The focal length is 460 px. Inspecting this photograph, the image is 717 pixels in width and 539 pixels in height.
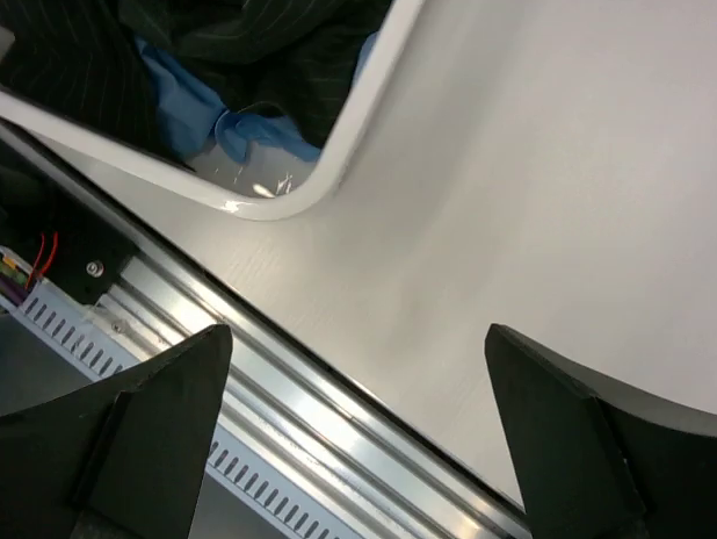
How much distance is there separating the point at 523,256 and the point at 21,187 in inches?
16.17

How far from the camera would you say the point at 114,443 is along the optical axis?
8.1cm

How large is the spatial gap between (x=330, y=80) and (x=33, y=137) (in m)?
0.305

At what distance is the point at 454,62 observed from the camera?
1.301ft

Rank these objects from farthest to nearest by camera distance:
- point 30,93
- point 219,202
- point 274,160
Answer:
point 274,160 > point 30,93 > point 219,202

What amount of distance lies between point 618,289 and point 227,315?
0.336 meters

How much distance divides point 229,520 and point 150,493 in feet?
1.136

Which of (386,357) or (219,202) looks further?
(386,357)

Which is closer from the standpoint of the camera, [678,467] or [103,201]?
[678,467]

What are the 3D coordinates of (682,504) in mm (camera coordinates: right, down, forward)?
(44, 32, 59)

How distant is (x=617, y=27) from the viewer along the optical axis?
15.40 inches

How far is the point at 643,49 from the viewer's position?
38.9cm

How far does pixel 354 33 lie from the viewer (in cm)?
29.4

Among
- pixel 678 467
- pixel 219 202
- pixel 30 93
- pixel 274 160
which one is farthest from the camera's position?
pixel 274 160

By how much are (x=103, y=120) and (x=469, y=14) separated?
0.309 m

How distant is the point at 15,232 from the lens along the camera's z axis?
37.2 centimetres

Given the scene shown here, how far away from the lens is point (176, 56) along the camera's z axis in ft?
0.925

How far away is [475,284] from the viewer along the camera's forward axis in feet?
1.268

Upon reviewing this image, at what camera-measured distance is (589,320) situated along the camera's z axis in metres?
0.380

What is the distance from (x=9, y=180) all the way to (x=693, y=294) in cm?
55.6

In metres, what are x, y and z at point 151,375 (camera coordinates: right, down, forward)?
(-0.046, 0.023, 0.099)

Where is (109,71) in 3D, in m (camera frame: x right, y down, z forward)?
(-0.159, -0.126, 0.291)

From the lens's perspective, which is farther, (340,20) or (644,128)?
(644,128)
